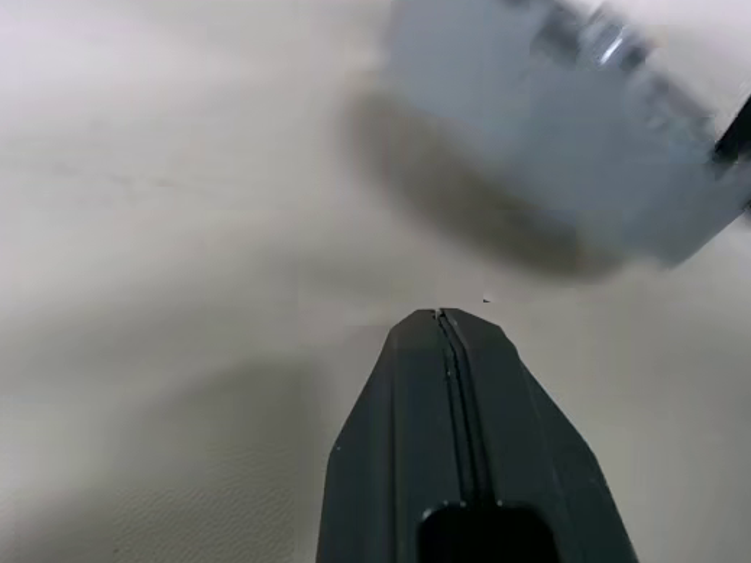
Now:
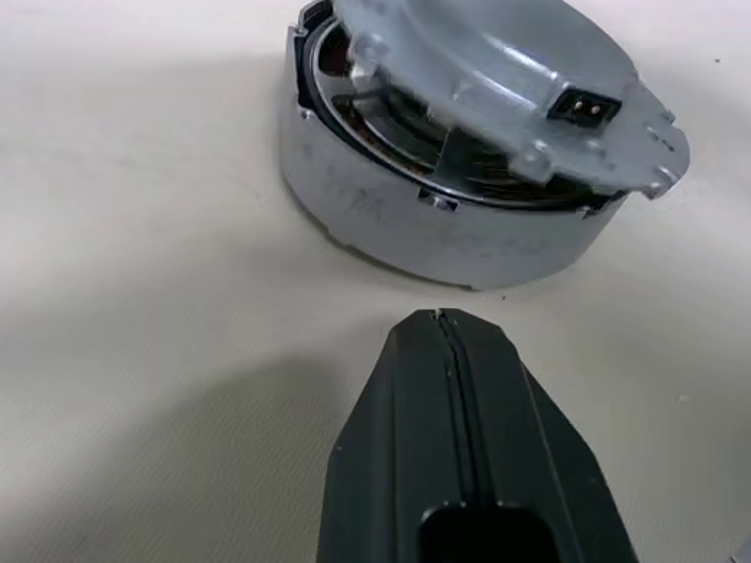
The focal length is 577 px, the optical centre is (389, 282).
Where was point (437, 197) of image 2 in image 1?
moved
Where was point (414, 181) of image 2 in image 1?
moved
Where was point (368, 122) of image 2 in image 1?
moved
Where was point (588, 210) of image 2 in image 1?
moved
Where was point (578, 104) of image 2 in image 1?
moved
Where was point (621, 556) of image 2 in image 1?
on the gripper
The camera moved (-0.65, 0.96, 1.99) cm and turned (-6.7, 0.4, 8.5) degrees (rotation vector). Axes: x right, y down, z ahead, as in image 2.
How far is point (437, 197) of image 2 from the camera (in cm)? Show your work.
Same point in image 1: it moved, so can't triangulate
Depth ≈ 10.0 cm
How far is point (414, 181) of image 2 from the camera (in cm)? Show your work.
Same point in image 1: it moved, so can't triangulate
Depth ≈ 9.9 cm
